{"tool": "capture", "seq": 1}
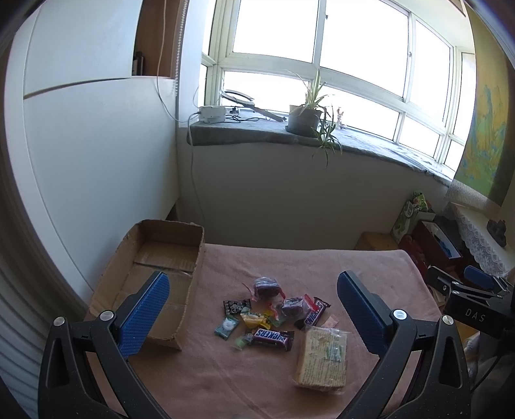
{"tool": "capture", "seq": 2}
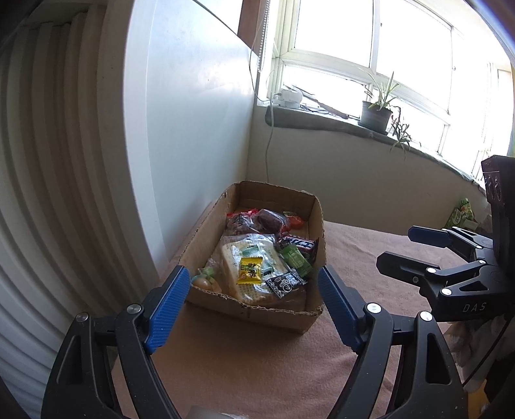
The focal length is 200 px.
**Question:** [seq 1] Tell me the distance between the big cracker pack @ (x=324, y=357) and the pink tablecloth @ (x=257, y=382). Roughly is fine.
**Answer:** 0.11 m

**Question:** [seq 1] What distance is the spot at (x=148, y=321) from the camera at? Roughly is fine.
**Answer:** 0.08 m

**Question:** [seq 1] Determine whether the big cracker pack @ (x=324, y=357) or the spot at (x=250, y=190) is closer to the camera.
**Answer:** the big cracker pack @ (x=324, y=357)

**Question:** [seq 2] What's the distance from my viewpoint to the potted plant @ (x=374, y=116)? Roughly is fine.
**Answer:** 0.64 m

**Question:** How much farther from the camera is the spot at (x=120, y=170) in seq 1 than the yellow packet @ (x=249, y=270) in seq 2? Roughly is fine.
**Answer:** 0.16 m

